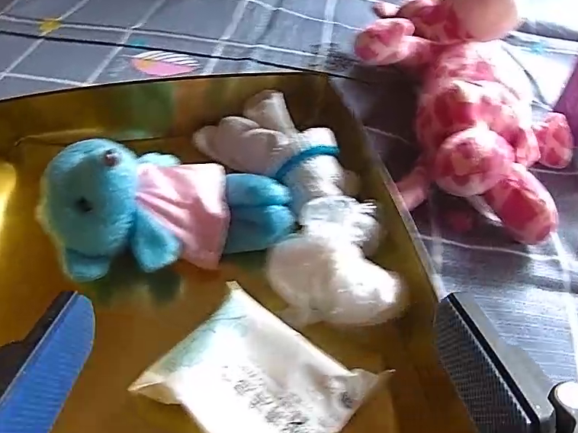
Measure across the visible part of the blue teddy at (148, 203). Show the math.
Real span ~ 14.6 cm
Edge pixels: (37, 216), (287, 188)
Span in pixels = sqrt((287 - 37)**2 + (216 - 188)**2) = 252 px
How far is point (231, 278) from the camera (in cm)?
27.2
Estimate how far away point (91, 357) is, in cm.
22.8
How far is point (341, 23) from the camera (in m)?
0.531
